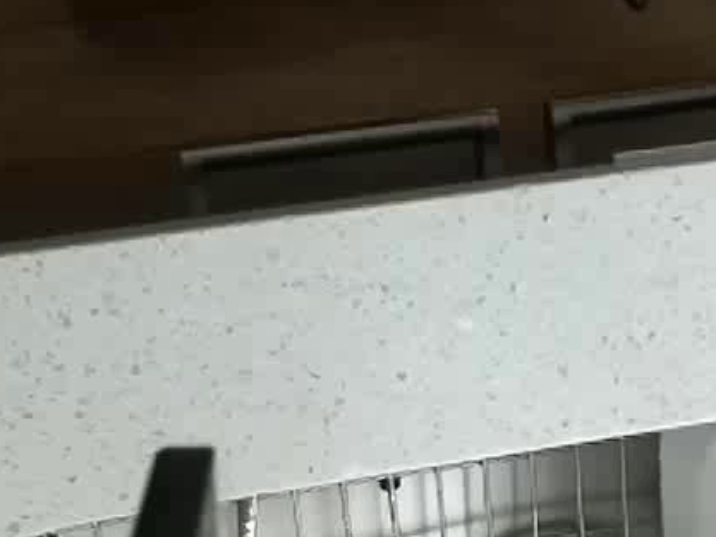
The 3D distance between point (212, 129) and the counter at (309, 321) comes to 38.1 inches.
In camera coordinates, the counter at (309, 321) has a depth of 17.7 inches.
Point (212, 129) is at a depth of 54.8 inches.
